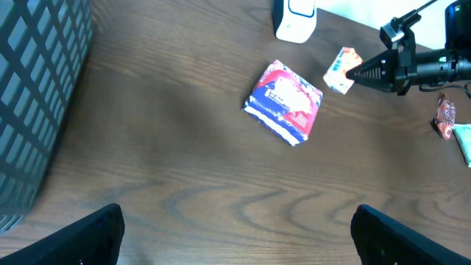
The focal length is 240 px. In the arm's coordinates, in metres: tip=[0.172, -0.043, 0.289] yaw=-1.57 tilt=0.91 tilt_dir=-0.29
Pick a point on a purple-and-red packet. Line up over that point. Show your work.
Purple-and-red packet: at (283, 100)
Where the gripper would land: (165, 229)
Gap right in the picture ≈ 0.190 m
Gap up in the picture ≈ 0.234 m
Picture right, in the arm's axes = (cos(yaw), sin(yaw)) = (cos(-1.57), sin(-1.57)) = (0.001, -1.000)
Picture up, in the arm's axes = (-sin(yaw), cos(yaw)) = (1.000, 0.001)
Move = gap right × picture right + gap up × picture up = 0.190 × (0.001, -1.000) + 0.234 × (1.000, 0.001) = (0.234, -0.190) m
New position = tip + move = (0.172, -0.043) + (0.234, -0.190) = (0.406, -0.233) m
Distance to move = √(0.234² + (-0.190)²) = 0.301 m
Already lined up (within 0.02 m)? 0.301 ≥ 0.02, so no
